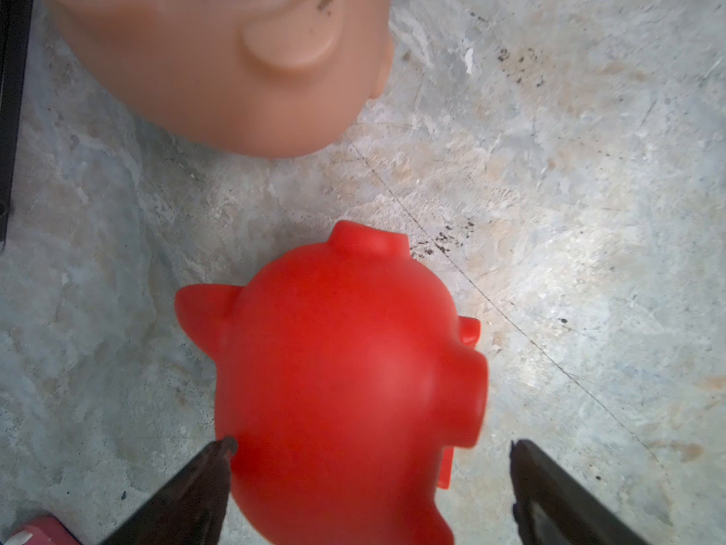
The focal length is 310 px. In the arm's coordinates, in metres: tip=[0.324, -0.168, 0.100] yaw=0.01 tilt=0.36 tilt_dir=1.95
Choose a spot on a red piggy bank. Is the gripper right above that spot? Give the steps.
Red piggy bank: pixel (352, 388)
Spot straight below the gripper: (369, 451)
Offset right in the image ~ -0.004 m
Offset up in the image ~ 0.022 m
Image right, in the arm's axes = (cos(yaw), sin(yaw)) = (cos(0.01), sin(0.01)) = (1.000, 0.010)
Image up, in the arm's axes = (-sin(yaw), cos(yaw)) = (-0.010, 1.000)
Move = offset right * image right + offset up * image up = -0.004 * (1.000, 0.010) + 0.022 * (-0.010, 1.000) = (-0.004, 0.022) m
New position = tip + move = (0.324, -0.168) + (-0.004, 0.022) = (0.320, -0.146) m
Distance to move = sqrt((-0.004)**2 + 0.022**2) = 0.022 m
Lined up (within 0.02 m)? 0.022 >= 0.02, so no
